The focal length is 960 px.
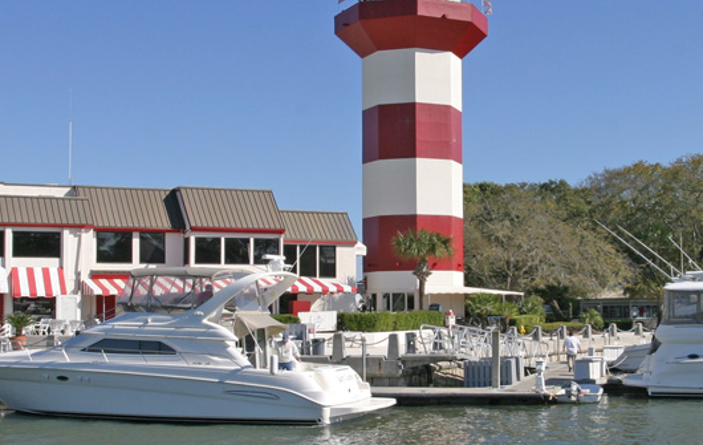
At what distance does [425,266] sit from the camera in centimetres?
4069

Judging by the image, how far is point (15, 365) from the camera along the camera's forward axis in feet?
77.1

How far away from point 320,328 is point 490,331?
9.47 meters

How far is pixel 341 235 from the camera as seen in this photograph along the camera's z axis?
46.5 m

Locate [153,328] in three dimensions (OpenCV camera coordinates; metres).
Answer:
(-4.61, 2.49, 22.74)

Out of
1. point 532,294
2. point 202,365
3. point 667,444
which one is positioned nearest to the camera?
point 667,444

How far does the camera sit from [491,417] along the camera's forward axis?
75.1 ft

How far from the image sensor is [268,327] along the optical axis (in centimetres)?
2353

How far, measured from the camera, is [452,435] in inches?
796

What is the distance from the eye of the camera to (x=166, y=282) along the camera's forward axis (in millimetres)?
23609

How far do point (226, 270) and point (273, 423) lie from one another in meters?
4.07

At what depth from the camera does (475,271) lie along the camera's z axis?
52267 millimetres

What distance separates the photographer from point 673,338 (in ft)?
85.9

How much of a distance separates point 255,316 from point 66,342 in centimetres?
469

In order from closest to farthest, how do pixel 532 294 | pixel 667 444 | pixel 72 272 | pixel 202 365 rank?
pixel 667 444
pixel 202 365
pixel 72 272
pixel 532 294

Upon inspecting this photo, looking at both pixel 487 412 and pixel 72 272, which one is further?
pixel 72 272

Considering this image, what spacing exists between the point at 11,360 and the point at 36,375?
910 millimetres

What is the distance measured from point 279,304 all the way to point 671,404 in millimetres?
22167

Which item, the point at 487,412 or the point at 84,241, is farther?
the point at 84,241

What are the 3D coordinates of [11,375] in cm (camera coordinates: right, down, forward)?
(-815, 368, 2356)

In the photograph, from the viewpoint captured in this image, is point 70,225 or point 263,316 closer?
point 263,316

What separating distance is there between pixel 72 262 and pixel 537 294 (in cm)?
2551

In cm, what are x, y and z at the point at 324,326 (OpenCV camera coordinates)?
(-101, 390, 3624)
